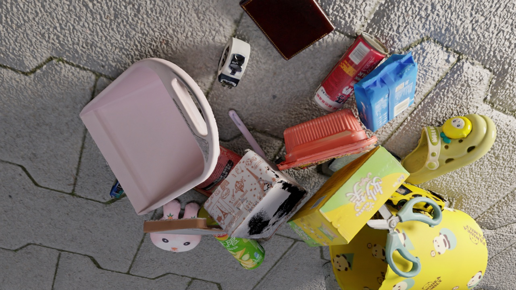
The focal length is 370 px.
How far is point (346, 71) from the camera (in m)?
0.583
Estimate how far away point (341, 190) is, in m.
0.617
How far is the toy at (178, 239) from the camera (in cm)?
87.3
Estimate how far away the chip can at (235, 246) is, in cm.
88.0
